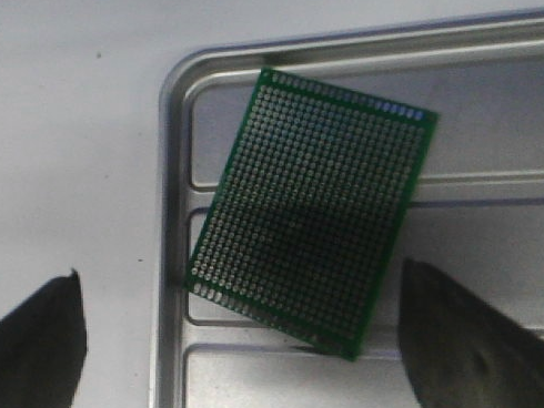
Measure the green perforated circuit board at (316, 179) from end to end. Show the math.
Actual size ≈ 8.1 cm
Edges: (268, 323), (347, 89)
Apparent size = sqrt((347 - 268)^2 + (323 - 89)^2) = 247 px
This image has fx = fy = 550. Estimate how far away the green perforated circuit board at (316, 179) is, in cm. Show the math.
Distance = focal length * actual size / apparent size = 550 * 8.1 / 247 = 18.0 cm
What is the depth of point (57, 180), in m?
0.21
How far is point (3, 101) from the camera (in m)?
0.22
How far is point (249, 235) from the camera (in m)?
0.18
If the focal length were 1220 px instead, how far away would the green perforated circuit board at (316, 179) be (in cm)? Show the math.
Distance = focal length * actual size / apparent size = 1220 * 8.1 / 247 = 40.0 cm
